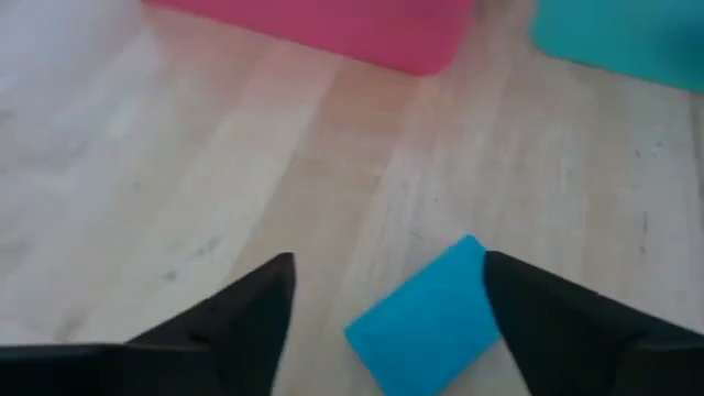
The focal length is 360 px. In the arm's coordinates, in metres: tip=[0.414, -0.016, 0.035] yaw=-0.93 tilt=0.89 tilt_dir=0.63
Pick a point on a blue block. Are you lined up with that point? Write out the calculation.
Blue block: at (428, 320)
Spot straight below the gripper: (380, 296)
Gap right in the picture ≈ 0.018 m
Gap up in the picture ≈ -0.010 m
Picture right, in the arm's axes = (cos(yaw), sin(yaw)) = (cos(-0.93), sin(-0.93)) = (0.598, -0.802)
Picture up, in the arm's axes = (-sin(yaw), cos(yaw)) = (0.802, 0.598)
Move = gap right * picture right + gap up * picture up = 0.018 * (0.598, -0.802) + (-0.010) * (0.802, 0.598) = (0.003, -0.020) m
Target = tip + move = (0.414, -0.016) + (0.003, -0.020) = (0.417, -0.036) m
Distance to move = sqrt(0.003^2 + (-0.020)^2) = 0.02022 m
Lined up (within 0.02 m)? 0.02022 >= 0.02, so no
